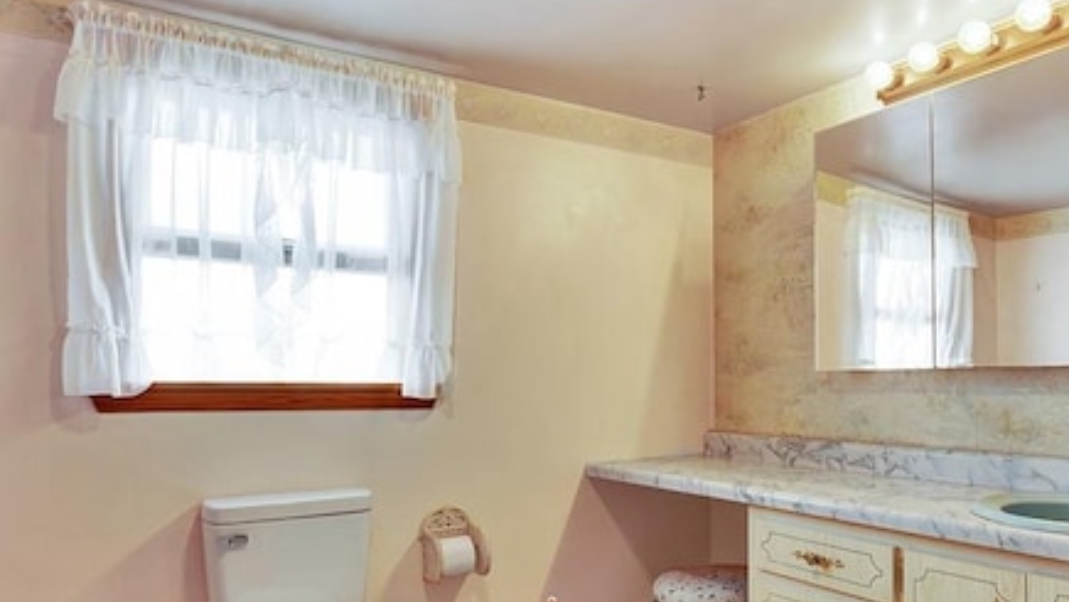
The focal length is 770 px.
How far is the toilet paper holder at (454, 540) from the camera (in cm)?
242.6
